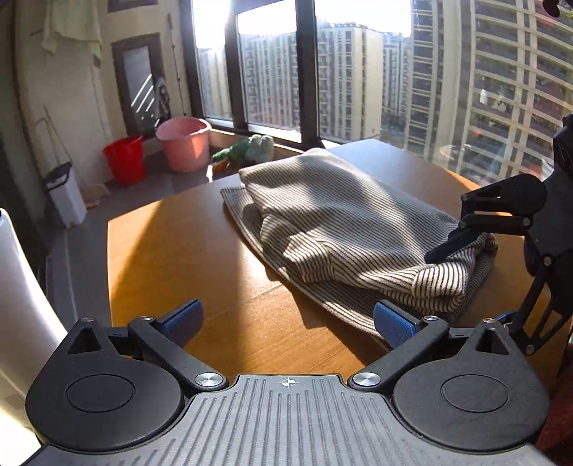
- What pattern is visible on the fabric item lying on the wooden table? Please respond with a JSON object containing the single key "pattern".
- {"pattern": "striped"}
- What's nearer the camera in this picture, the surface at (97, 399) or the folded striped knit garment at pixel (344, 229)? Tell me briefly.
- It looks like the surface at (97, 399) is nearer.
- Tell me which of the surface at (66, 302) and the surface at (361, 104) sits nearer to the lens. Tell me briefly.
- Should be the surface at (66, 302).
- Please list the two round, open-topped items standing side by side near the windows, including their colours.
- A red bucket and a pink bucket
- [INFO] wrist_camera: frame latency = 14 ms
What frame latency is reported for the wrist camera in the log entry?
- 14 ms
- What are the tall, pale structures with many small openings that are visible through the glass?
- High-rise buildings
